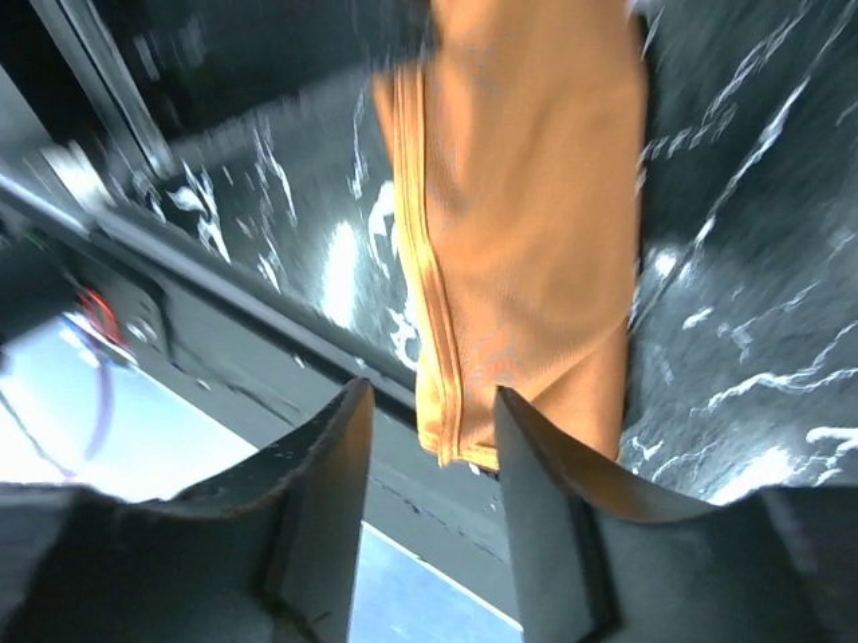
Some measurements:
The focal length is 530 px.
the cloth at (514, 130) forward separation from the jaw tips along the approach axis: 5.8 cm
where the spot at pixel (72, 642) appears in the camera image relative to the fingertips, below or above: Below
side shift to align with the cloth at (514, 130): Right by 2.5 cm
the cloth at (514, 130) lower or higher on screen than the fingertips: Higher
